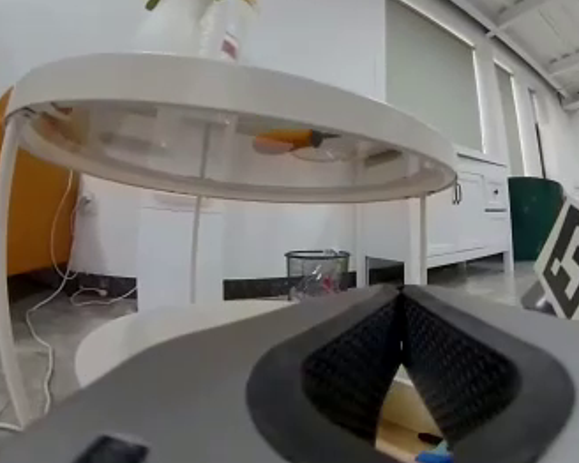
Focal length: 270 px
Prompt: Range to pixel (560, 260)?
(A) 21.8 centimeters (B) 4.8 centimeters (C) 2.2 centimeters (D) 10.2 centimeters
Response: (D)

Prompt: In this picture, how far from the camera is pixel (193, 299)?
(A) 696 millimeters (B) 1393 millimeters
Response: (A)

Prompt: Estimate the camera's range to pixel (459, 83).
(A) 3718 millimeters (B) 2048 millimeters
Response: (B)

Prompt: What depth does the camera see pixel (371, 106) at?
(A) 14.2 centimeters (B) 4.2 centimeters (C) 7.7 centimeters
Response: (A)

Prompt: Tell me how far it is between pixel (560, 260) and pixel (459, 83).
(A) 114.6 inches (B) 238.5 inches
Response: (A)

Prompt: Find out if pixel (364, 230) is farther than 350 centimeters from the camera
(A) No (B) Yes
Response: (A)

